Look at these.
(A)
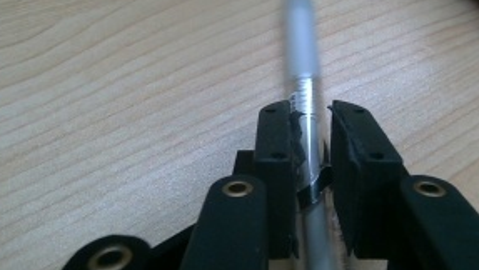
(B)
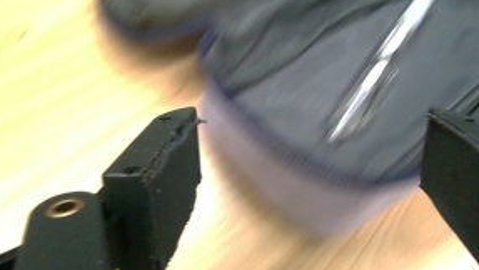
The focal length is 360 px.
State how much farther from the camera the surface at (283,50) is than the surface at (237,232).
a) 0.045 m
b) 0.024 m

a) 0.045 m

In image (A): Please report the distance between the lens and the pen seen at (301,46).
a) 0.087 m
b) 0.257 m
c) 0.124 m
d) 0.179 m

c) 0.124 m

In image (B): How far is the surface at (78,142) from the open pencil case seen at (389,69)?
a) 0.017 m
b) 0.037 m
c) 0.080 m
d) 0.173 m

d) 0.173 m

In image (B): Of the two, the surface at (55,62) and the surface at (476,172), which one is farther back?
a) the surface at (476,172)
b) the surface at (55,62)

b) the surface at (55,62)

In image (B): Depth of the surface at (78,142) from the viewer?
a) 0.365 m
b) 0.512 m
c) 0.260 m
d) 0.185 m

d) 0.185 m

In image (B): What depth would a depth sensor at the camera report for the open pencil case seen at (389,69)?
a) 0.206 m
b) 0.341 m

a) 0.206 m

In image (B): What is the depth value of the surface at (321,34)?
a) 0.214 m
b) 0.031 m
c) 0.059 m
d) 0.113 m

a) 0.214 m

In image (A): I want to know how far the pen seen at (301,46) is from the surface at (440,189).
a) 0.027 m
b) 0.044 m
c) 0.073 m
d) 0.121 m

c) 0.073 m

